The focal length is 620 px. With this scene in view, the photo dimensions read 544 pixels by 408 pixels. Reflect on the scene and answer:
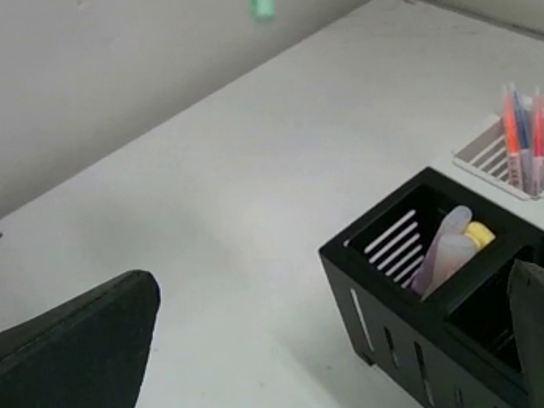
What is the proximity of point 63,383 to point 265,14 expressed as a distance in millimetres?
326

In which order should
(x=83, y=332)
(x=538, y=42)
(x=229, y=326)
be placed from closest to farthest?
(x=83, y=332) < (x=229, y=326) < (x=538, y=42)

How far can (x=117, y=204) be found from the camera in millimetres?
741

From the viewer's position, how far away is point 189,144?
0.791 m

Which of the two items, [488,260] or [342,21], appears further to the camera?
[342,21]

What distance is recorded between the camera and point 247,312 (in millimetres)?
566

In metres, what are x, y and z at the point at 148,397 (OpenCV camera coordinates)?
(-0.101, 0.162, 0.532)

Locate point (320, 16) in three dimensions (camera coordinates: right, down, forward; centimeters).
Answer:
(7.5, -28.9, 94.4)

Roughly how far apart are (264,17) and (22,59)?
468 mm

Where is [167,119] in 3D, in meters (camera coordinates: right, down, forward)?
(-0.144, -0.119, 0.889)

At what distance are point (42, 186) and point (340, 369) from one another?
20.46 inches

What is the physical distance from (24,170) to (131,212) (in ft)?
0.622

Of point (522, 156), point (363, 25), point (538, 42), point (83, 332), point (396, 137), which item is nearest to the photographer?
point (83, 332)

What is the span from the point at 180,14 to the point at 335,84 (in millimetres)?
229

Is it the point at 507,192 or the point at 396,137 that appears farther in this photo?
the point at 396,137

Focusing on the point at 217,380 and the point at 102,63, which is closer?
the point at 217,380

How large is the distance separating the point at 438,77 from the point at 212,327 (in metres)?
0.413

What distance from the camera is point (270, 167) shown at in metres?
0.709

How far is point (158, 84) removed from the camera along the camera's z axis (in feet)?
2.823

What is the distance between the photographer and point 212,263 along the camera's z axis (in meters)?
0.623

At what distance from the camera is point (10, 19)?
2.419ft

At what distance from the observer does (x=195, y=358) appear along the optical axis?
546 mm

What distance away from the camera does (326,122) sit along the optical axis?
741 mm
